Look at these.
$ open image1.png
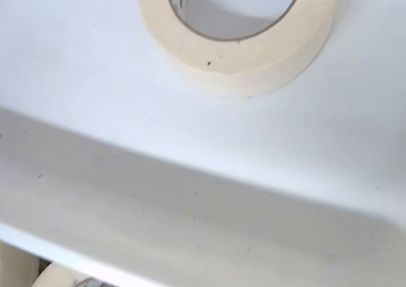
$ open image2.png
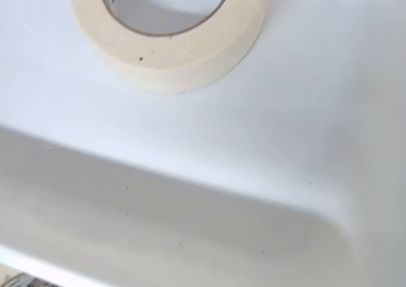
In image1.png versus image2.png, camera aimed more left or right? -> left
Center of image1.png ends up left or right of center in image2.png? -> left
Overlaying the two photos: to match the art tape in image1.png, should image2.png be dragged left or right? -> right
